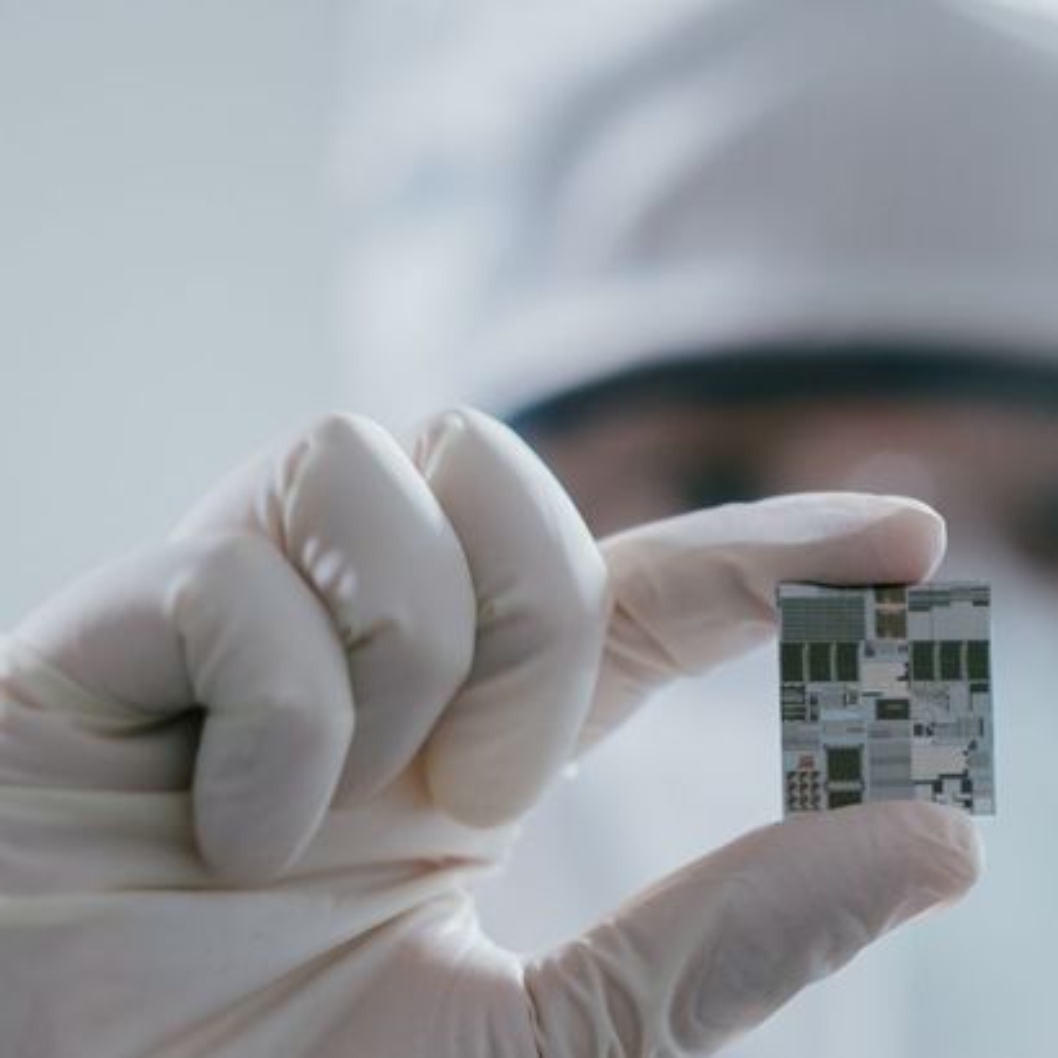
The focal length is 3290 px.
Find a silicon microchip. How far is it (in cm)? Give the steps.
Position in the image: (883, 695)
Edge pixels: (860, 587), (907, 798)
Span in the image = √((907 − 860)² + (798 − 587)²) = 216 px
Real span ≈ 2.5 cm
Depth = focal length × real span ÷ span in the image = 3290 × 2.5 ÷ 216 = 38.1 cm
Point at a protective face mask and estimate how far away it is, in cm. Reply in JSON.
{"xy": [987, 958], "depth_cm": 69.9}
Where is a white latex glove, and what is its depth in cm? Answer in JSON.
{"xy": [303, 925], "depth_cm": 38.3}
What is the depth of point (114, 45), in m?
0.97
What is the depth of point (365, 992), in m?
0.39
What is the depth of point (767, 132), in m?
0.67
